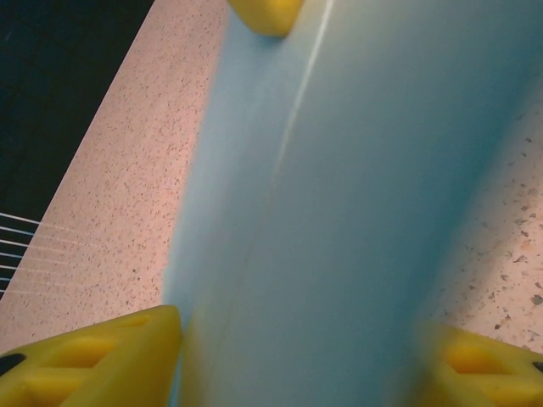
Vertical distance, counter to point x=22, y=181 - 41 mm.
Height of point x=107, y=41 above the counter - 28 mm.
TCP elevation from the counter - 80 mm.
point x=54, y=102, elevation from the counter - 49 mm.
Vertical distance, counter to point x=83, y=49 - 47 mm.
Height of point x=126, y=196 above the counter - 0 mm.
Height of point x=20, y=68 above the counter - 94 mm.
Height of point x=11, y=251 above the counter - 15 mm.
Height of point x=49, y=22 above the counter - 89 mm.
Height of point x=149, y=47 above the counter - 0 mm.
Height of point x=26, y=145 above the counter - 55 mm.
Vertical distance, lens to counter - 161 mm.
